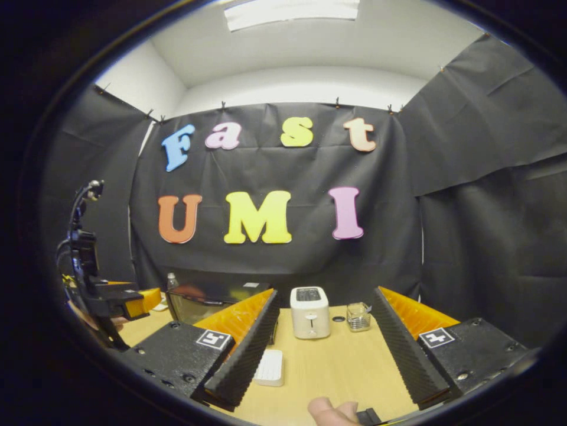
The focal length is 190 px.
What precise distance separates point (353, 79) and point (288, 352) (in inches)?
79.38

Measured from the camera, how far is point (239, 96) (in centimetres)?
119.6

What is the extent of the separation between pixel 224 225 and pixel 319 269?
0.57m

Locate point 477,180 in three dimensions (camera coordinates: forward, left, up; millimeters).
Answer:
(426, -731, 154)

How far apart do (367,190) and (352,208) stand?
0.474ft

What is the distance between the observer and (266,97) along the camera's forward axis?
3.872 ft

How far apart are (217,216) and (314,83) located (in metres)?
1.35

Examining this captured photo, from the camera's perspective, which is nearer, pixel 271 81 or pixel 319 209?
pixel 319 209

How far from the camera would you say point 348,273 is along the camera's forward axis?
2.945 ft

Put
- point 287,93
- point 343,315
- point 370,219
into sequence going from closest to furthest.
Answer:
point 343,315 < point 370,219 < point 287,93

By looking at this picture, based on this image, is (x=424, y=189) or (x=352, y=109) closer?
(x=424, y=189)

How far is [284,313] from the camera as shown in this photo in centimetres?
78.2

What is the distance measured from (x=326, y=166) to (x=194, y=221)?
0.83 meters

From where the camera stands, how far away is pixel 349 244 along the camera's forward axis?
0.92 meters

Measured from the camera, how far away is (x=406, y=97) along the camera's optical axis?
3.441ft

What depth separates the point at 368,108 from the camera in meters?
1.05

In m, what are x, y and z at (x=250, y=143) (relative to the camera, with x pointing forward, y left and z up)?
(1.096, 0.221, 0.482)

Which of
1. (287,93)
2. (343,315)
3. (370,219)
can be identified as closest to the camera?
(343,315)

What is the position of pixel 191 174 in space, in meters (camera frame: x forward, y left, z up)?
(1.053, 0.576, 0.262)

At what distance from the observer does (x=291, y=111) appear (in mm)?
1122

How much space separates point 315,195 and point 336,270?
0.46m

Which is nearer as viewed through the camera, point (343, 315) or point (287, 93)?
point (343, 315)

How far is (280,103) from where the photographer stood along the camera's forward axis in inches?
45.00
